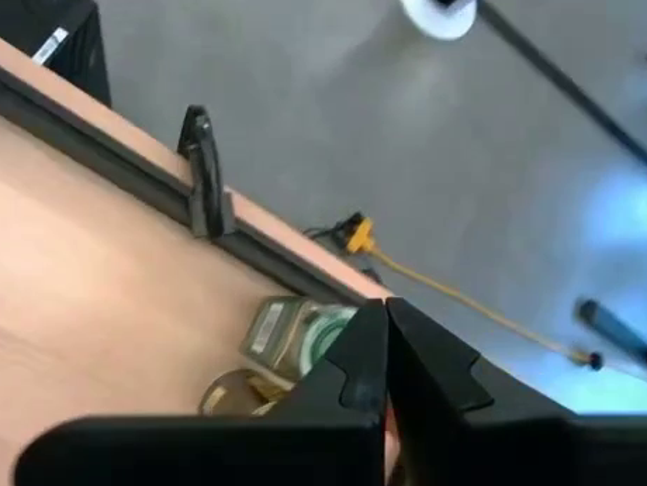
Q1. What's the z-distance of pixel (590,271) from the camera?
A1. 164 centimeters

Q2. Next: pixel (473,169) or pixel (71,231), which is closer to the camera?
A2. Pixel (71,231)

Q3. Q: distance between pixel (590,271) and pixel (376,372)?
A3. 185 centimeters

